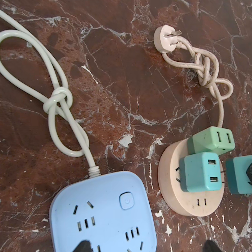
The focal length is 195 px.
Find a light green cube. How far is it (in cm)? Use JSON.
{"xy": [209, 142], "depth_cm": 23.1}
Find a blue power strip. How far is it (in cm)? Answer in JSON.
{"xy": [104, 229], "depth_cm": 18.8}
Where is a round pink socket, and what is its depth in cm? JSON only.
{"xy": [190, 197], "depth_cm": 25.1}
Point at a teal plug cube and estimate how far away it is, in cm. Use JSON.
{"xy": [240, 177], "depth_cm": 23.1}
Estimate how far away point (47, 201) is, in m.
0.196
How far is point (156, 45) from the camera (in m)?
0.299
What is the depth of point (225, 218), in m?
0.315
